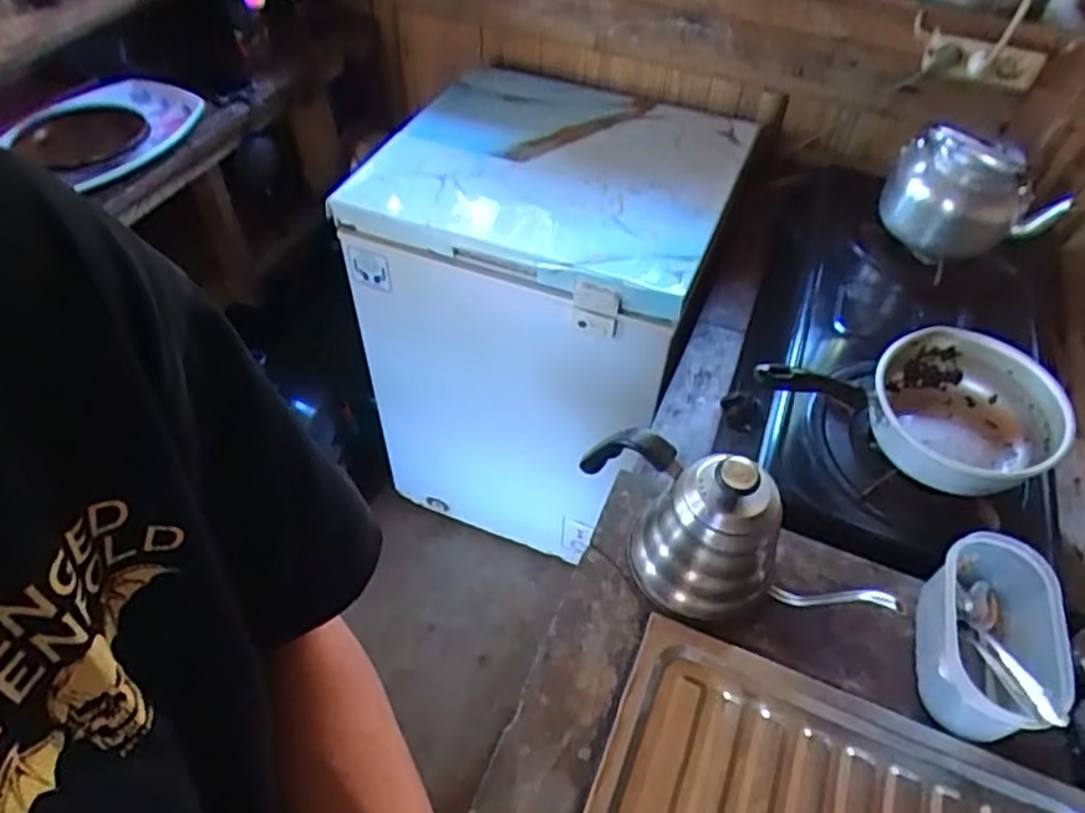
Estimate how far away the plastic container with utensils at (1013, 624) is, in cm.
64.5
